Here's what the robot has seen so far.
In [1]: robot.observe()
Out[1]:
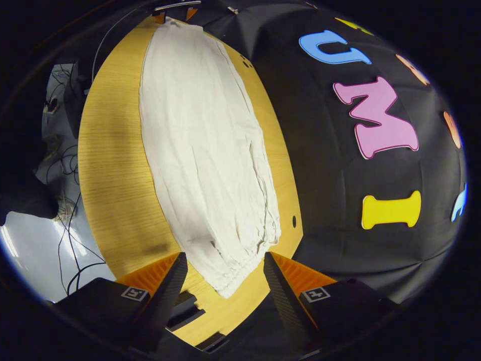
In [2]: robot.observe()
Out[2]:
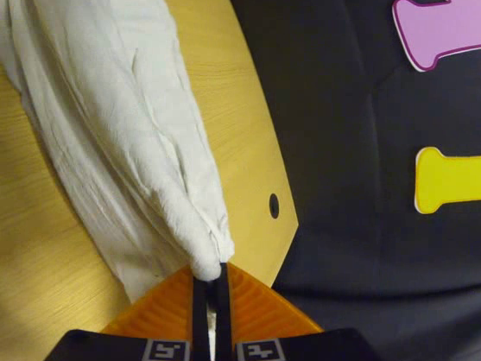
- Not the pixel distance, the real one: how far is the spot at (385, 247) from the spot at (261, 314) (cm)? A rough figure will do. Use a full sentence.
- As the crow flies, the spot at (385, 247) to the spot at (261, 314) is 65 cm.
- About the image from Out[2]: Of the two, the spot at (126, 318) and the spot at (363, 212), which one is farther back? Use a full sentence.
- For the spot at (126, 318) versus the spot at (363, 212), the deeper object is the spot at (363, 212).
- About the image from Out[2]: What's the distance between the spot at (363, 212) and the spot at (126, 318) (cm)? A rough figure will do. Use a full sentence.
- The spot at (363, 212) and the spot at (126, 318) are 63 cm apart.
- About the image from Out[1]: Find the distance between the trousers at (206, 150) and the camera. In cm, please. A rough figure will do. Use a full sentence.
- Measured from the camera, the trousers at (206, 150) are 25 cm away.
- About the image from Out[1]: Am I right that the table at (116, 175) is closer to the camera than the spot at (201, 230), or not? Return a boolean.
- true
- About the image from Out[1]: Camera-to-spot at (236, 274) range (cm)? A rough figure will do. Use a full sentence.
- The spot at (236, 274) has a depth from the camera of 25 cm.
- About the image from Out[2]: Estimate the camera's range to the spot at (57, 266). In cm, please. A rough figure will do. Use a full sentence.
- Seen from the camera, the spot at (57, 266) lies at a depth of 16 cm.
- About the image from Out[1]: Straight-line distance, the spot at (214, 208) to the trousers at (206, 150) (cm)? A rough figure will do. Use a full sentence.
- The distance separating the spot at (214, 208) and the trousers at (206, 150) is roughly 11 cm.
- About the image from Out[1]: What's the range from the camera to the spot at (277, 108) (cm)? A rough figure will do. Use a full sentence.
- From where the picture was taken, the spot at (277, 108) is about 73 cm away.
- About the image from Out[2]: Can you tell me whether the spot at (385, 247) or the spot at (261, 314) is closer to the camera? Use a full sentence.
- Of the spot at (261, 314) and the spot at (385, 247), the one nearer the lens is the spot at (261, 314).
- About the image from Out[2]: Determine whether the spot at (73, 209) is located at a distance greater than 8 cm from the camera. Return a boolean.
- true
